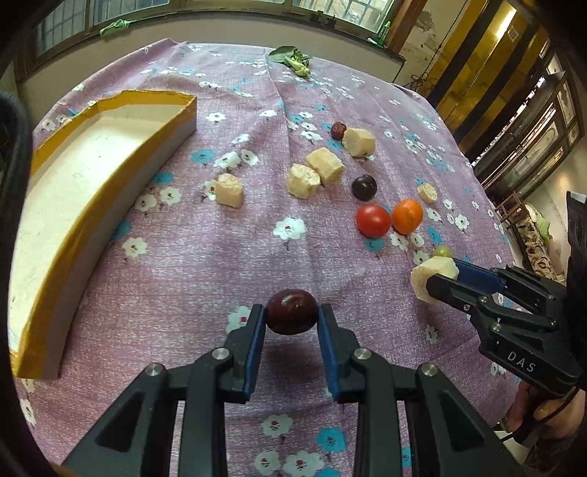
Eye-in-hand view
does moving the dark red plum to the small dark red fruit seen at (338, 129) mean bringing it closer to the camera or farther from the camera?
farther

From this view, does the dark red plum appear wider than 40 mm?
Nope.

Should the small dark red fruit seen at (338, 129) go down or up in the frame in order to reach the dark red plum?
down

